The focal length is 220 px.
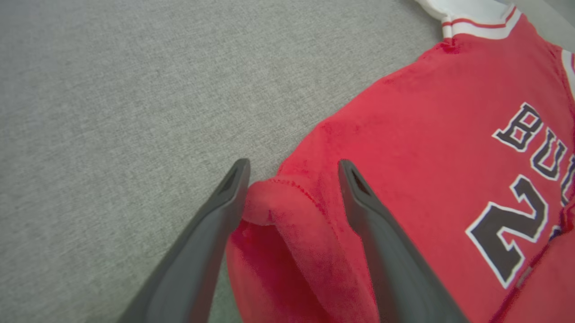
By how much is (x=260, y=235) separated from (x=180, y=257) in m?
0.050

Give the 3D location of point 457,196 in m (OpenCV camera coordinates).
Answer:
(0.107, 0.027, 0.135)

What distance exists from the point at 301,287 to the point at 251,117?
94 mm

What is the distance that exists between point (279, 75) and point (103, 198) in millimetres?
120

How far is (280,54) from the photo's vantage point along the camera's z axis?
0.506 feet

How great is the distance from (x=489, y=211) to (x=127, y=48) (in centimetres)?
25.7

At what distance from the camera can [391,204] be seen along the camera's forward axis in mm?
125

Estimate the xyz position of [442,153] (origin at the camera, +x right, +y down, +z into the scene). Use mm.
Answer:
(105, 0, 145)

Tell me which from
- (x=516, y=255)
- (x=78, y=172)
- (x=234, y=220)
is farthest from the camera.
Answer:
(x=516, y=255)

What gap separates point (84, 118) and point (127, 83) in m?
0.030

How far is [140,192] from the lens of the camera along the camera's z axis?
106 mm

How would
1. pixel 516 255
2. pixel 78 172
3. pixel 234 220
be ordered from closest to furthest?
1. pixel 234 220
2. pixel 78 172
3. pixel 516 255

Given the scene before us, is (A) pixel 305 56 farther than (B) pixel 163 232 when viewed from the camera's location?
Yes

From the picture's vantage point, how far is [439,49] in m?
0.183

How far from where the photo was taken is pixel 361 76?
15.9 cm

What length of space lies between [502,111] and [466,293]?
147 mm

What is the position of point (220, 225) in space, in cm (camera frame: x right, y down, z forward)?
(-2.2, 2.4, 7.2)

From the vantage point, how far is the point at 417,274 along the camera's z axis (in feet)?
0.188

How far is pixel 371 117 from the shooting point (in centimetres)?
14.5

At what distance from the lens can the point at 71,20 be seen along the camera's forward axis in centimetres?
14.4

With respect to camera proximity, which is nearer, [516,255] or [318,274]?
[318,274]

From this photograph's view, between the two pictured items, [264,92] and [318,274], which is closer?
[318,274]

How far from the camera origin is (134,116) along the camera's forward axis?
0.120m
